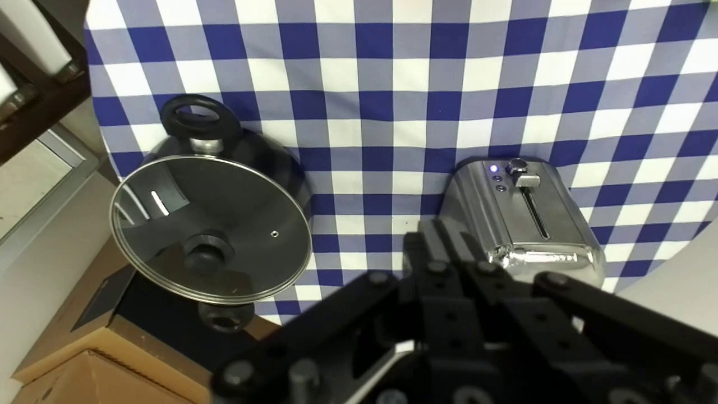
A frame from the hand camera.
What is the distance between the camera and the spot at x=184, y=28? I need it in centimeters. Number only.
48.0

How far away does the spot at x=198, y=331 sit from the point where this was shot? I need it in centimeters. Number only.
99.0

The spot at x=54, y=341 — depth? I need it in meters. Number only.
0.961

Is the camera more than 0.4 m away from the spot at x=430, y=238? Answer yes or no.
No.

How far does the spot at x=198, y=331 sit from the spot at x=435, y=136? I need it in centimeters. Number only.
76.6

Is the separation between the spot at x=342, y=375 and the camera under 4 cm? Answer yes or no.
No.

